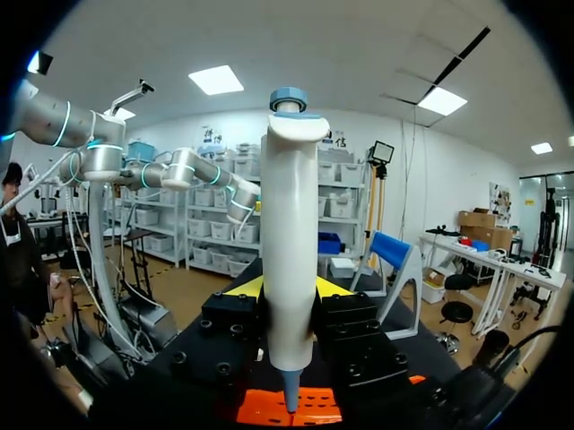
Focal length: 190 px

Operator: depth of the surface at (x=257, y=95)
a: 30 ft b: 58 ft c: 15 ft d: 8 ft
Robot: d: 8 ft
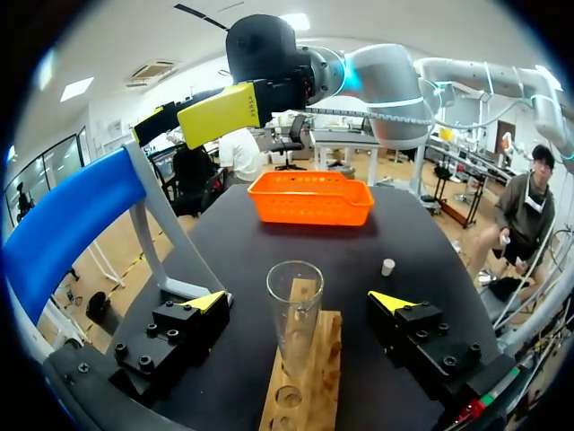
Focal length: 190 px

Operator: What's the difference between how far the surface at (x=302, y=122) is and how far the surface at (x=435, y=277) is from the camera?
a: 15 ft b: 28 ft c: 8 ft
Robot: c: 8 ft
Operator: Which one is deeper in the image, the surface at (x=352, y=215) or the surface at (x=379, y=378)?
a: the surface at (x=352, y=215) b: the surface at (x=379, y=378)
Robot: a: the surface at (x=352, y=215)
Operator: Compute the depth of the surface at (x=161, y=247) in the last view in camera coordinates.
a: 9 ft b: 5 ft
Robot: b: 5 ft
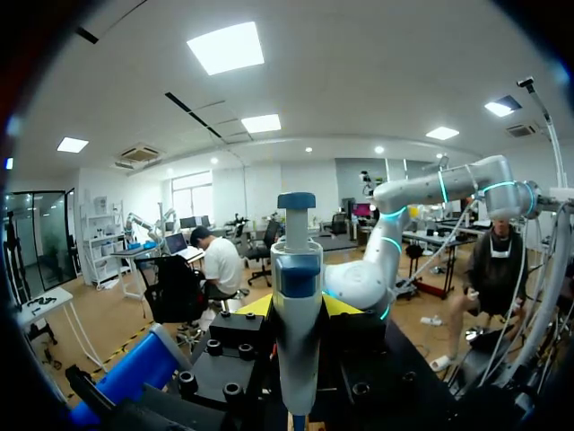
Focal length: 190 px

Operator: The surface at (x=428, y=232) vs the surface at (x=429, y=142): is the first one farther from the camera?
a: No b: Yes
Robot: a: No
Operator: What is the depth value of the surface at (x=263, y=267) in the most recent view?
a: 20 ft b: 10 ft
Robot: b: 10 ft
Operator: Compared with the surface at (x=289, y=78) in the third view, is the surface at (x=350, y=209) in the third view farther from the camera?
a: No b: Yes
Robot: b: Yes
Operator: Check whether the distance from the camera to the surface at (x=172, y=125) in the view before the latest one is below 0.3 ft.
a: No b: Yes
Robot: a: No
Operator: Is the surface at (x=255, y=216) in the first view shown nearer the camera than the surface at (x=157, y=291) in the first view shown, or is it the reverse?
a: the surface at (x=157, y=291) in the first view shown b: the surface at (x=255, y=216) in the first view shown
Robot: a: the surface at (x=157, y=291) in the first view shown
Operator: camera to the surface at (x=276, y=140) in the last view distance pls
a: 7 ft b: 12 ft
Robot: b: 12 ft
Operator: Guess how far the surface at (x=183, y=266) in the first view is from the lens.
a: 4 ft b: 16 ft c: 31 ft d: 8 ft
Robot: d: 8 ft
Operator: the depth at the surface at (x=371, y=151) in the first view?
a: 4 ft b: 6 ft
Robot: b: 6 ft
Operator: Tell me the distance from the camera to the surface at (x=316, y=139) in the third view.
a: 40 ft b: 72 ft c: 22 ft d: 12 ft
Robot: d: 12 ft
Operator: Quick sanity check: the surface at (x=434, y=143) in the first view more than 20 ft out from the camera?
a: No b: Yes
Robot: a: No
